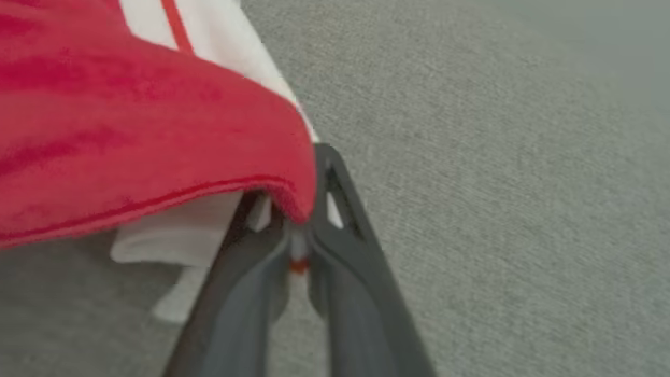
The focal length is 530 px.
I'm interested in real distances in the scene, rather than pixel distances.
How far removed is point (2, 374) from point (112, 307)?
25 millimetres

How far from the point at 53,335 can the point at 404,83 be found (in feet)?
0.48

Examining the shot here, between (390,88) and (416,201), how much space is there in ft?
0.16

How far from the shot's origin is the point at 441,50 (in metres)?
0.23

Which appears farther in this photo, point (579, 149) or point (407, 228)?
point (579, 149)

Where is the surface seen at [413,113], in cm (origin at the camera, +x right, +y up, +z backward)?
(2.9, 2.8, -19.7)

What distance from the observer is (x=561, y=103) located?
24.4cm

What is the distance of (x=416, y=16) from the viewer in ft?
0.78

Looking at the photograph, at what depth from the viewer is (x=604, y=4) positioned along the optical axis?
21.01 inches

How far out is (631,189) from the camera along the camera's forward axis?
229 mm

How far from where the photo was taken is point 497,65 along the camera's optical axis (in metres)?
0.24

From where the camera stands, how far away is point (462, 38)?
24.5cm

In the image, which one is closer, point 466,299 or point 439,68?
point 466,299

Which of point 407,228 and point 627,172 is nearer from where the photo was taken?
point 407,228

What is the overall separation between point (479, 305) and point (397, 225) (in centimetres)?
3.3

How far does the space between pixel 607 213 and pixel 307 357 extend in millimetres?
138

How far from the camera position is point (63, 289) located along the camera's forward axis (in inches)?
4.69

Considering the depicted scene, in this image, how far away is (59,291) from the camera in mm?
119

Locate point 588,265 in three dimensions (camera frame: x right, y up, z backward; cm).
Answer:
(8.6, -2.6, -19.4)

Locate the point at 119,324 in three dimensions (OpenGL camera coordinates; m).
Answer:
(-0.049, -0.031, -0.121)
